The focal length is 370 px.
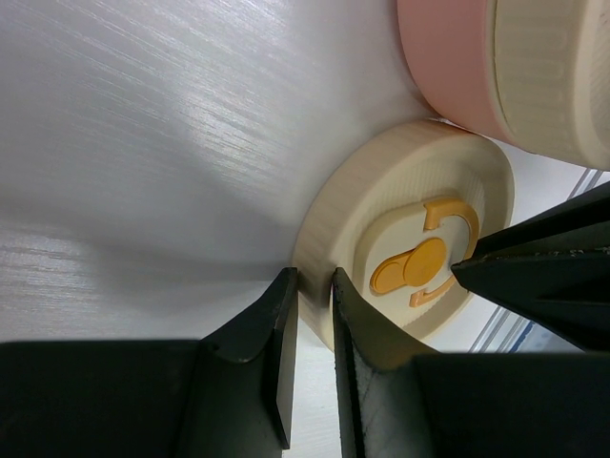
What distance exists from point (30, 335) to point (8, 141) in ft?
0.190

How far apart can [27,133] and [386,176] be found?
0.338 feet

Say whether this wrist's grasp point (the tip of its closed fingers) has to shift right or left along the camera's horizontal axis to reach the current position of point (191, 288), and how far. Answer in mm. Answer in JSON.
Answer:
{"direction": "left", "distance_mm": 43}

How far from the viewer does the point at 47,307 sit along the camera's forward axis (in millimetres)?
108

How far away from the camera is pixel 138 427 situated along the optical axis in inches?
1.17

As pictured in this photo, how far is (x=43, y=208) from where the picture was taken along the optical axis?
9.6 cm

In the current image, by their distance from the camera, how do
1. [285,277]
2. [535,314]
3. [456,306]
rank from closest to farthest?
1. [285,277]
2. [535,314]
3. [456,306]

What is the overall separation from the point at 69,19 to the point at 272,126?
5.7 cm

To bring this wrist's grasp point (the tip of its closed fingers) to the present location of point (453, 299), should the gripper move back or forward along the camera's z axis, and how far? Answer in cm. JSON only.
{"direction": "forward", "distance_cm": 5.0}

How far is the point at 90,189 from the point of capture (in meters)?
0.099

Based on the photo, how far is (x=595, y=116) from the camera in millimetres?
99

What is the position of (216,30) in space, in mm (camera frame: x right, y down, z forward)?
(-25, -53, 98)

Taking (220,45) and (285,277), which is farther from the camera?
(285,277)

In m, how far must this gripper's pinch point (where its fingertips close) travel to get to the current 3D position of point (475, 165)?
0.084

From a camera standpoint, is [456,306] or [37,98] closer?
[37,98]

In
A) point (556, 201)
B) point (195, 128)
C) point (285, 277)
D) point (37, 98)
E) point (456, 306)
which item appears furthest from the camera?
point (556, 201)

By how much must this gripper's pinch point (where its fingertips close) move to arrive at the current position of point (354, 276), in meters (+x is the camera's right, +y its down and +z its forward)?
(0.017, 0.000, 0.001)

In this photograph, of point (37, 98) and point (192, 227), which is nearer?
point (37, 98)

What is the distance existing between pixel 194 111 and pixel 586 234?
0.442 ft

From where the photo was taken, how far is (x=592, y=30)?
0.267ft

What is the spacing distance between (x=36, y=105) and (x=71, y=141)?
0.034ft

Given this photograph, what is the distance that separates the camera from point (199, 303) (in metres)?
0.135

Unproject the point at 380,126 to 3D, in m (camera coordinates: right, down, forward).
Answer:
(0.027, -0.039, 0.141)

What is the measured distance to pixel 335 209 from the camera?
0.437 feet

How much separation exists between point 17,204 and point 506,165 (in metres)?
0.177

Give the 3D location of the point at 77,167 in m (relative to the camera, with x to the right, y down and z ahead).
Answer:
(-0.060, -0.016, 0.096)

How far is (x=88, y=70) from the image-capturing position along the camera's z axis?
0.088m
